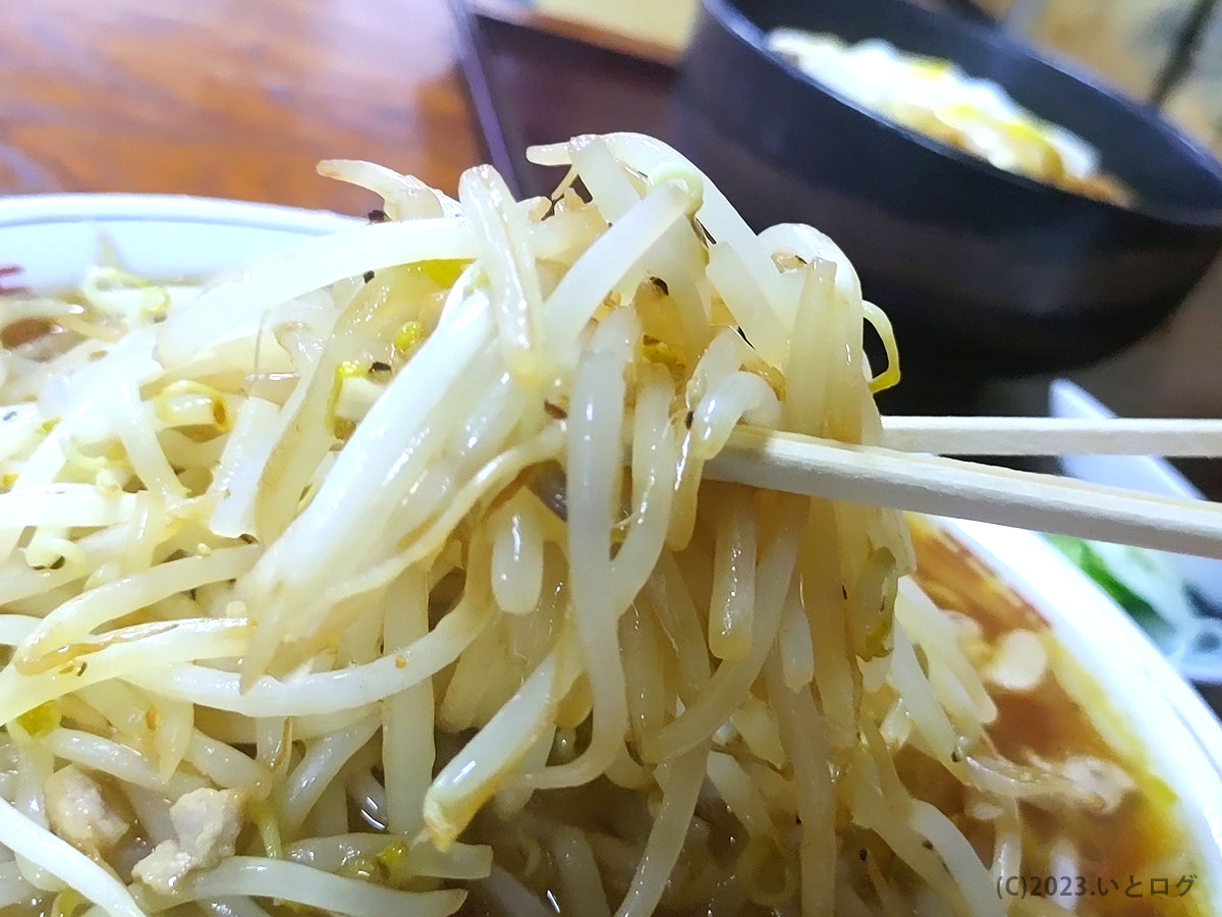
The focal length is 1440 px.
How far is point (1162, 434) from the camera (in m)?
0.183
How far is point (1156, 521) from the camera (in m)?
0.158
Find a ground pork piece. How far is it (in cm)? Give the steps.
Location: (195, 838)
Edges: (148, 885), (240, 790)
Size in pixels = sqrt((240 - 148)^2 + (885 - 790)^2) = 132 px
Real size ≈ 1.6 cm
Depth = focal length * real size / size in pixels = 1440 * 1.6 / 132 = 17.5 cm
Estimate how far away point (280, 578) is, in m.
0.152
